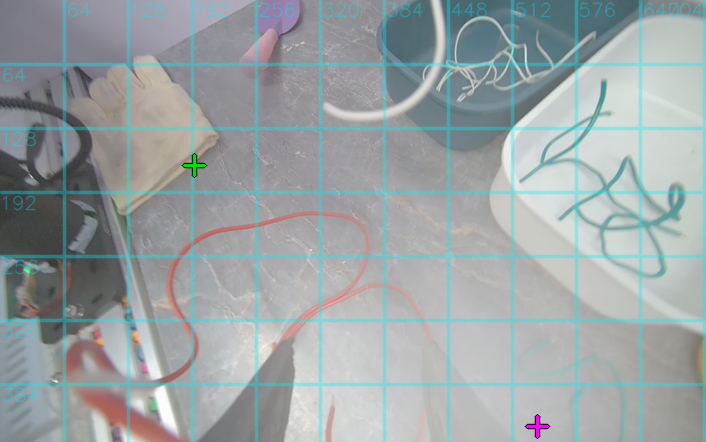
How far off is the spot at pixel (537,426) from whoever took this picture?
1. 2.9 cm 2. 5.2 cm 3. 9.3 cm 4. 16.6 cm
4
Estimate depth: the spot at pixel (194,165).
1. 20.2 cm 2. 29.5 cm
2
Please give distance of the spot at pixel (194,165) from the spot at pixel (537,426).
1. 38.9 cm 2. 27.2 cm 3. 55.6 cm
1
